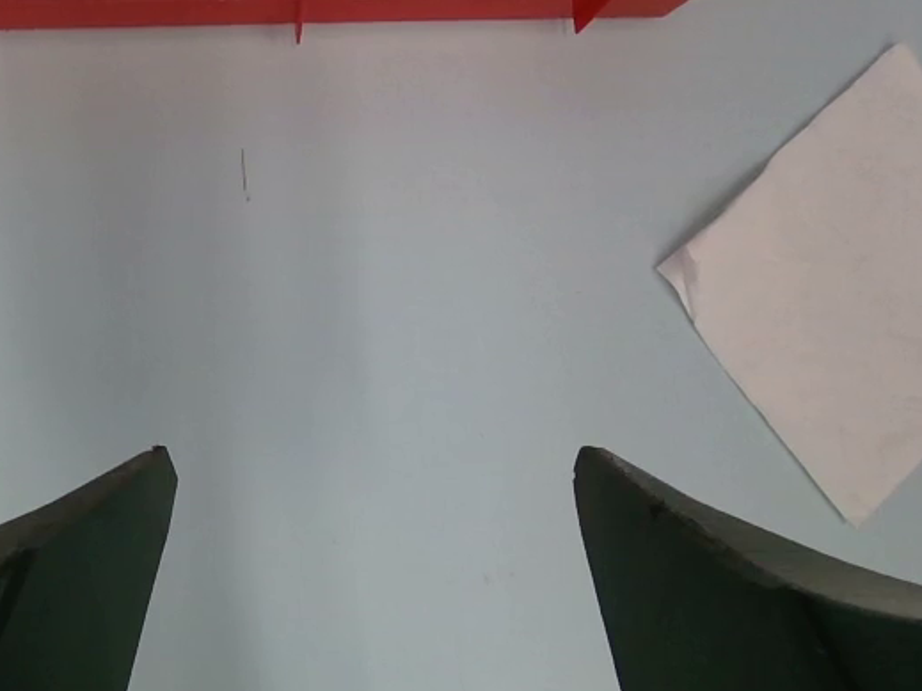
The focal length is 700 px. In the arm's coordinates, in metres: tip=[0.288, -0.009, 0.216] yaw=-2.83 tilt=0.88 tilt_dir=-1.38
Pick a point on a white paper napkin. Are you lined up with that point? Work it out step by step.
White paper napkin: at (809, 288)
Spot straight below the gripper: (316, 411)
Offset right in the picture ≈ 0.282 m
Offset up in the picture ≈ 0.067 m
Picture right, in the arm's axes = (cos(yaw), sin(yaw)) = (cos(-2.83), sin(-2.83)) = (-0.952, -0.307)
Picture up, in the arm's axes = (-sin(yaw), cos(yaw)) = (0.307, -0.952)
Move = offset right × picture right + offset up × picture up = 0.282 × (-0.952, -0.307) + 0.067 × (0.307, -0.952) = (-0.248, -0.150) m
Goal = tip + move = (0.288, -0.009) + (-0.248, -0.150) = (0.040, -0.159) m
Distance to move = √((-0.248)² + (-0.150)²) = 0.290 m
Lined up (within 0.02 m)? 0.290 ≥ 0.02, so no
